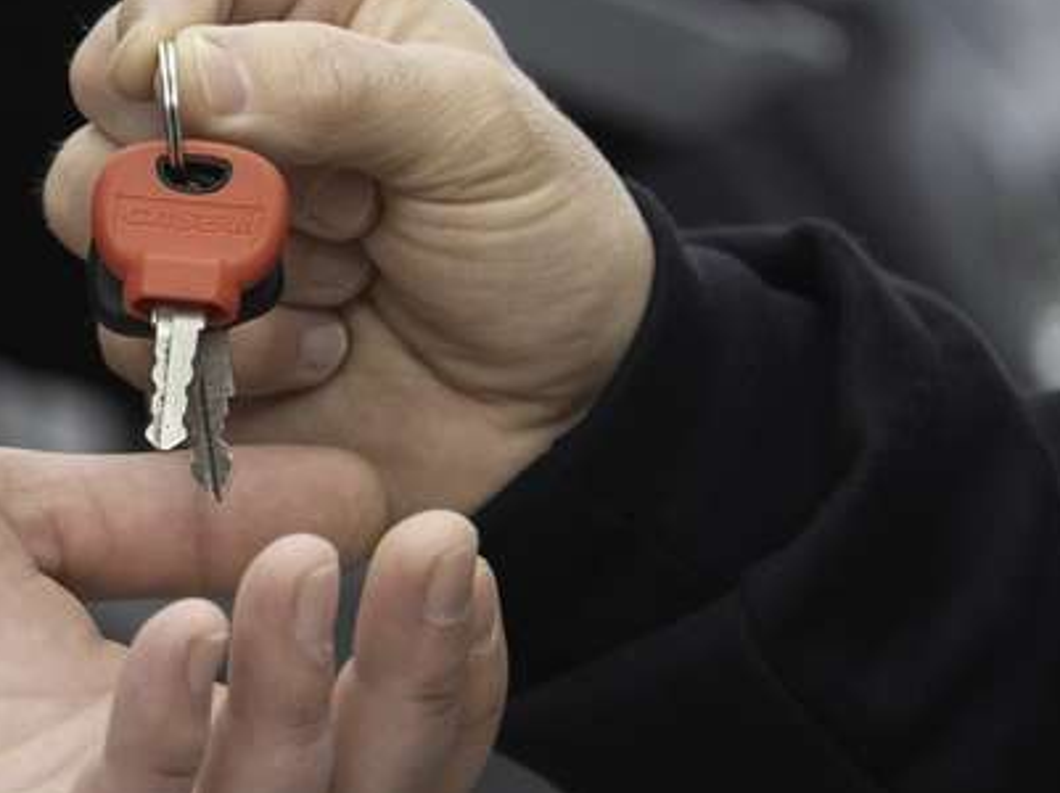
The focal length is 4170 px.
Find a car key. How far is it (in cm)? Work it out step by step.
Position in the image: (189, 268)
Endpoints: (173, 46), (215, 495)
Span in pixels = sqrt((215 - 173)**2 + (495 - 46)**2) = 451 px
Physical span ~ 6.7 cm
Distance from the camera = focal length * physical span / span in pixels = 4170 * 6.7 / 451 = 61.9 cm
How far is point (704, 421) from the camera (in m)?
0.680
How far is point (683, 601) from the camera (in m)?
0.685
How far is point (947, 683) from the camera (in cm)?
68.4
